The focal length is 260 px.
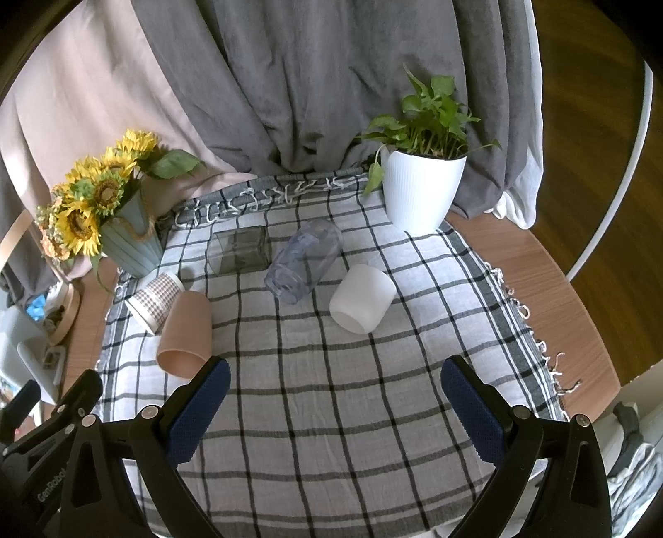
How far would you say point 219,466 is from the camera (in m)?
0.217

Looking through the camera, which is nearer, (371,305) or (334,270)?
(371,305)

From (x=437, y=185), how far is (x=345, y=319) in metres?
0.234

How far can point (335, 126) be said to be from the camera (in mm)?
386

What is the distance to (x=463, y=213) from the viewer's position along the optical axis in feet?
1.487

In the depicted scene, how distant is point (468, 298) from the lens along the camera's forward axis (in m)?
0.335

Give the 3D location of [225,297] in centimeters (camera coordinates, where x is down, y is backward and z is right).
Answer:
(2.0, -36.8, -17.0)

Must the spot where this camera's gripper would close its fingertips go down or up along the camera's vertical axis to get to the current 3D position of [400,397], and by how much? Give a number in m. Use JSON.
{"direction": "down", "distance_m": 0.092}

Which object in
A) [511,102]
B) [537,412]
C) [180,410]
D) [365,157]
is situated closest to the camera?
[180,410]

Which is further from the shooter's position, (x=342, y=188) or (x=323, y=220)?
(x=342, y=188)

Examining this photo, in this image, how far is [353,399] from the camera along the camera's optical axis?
0.267 meters

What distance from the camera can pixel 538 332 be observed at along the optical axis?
294 millimetres

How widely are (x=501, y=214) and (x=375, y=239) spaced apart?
292 millimetres

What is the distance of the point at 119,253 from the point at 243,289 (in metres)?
0.260

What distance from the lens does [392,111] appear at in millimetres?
408

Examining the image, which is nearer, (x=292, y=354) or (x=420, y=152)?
(x=292, y=354)

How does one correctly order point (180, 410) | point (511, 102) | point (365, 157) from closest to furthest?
1. point (180, 410)
2. point (511, 102)
3. point (365, 157)

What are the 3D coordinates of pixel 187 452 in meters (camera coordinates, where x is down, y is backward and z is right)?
(0.056, -0.061, -0.049)

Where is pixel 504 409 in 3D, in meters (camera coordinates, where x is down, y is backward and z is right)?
(0.040, -0.062, 0.055)

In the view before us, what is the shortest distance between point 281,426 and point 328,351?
0.108 meters

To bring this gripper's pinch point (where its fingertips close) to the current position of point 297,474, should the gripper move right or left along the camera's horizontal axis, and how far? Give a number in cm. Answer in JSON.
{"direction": "left", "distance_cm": 4.2}

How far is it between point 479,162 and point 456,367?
17.45 inches

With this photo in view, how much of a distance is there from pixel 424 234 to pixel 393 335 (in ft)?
0.668

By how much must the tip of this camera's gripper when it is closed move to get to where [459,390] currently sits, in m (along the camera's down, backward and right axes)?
(0.005, 0.045, 0.047)

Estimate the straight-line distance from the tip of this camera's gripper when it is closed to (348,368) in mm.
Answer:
174

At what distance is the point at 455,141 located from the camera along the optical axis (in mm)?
315

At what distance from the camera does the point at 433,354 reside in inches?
11.48
